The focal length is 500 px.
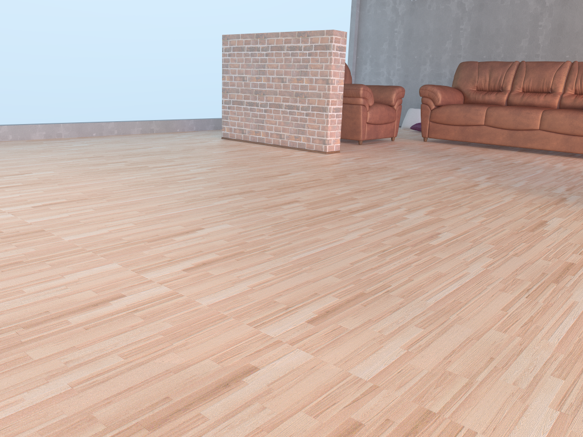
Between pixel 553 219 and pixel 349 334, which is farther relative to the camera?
pixel 553 219

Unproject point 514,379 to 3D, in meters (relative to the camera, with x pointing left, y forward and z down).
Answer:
(-0.48, 1.09, 0.35)

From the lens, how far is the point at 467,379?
108 cm

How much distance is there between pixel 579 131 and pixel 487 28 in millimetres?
2717

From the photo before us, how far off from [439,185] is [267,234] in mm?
1613

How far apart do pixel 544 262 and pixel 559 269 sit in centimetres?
8

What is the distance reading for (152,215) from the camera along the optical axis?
89.3 inches

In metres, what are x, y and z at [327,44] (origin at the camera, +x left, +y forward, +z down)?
(-0.31, 4.34, -1.50)

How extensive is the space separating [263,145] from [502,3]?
165 inches

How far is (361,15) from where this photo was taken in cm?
815

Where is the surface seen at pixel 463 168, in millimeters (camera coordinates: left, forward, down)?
(-1379, 4041, -403)

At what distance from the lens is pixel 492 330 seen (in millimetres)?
1303

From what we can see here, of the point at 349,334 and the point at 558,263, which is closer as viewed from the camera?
the point at 349,334

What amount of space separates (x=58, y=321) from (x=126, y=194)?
1.49 metres

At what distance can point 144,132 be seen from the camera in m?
5.63

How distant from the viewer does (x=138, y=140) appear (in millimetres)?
4975

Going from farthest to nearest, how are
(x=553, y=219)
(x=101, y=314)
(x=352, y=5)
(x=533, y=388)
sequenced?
1. (x=352, y=5)
2. (x=553, y=219)
3. (x=101, y=314)
4. (x=533, y=388)

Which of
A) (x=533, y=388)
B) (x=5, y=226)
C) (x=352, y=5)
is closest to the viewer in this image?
(x=533, y=388)

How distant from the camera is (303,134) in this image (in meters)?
4.68

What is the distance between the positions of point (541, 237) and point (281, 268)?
1216 mm

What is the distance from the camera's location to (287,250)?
6.15 feet

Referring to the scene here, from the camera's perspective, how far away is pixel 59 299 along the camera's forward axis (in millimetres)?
1385

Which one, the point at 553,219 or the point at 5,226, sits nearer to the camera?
the point at 5,226
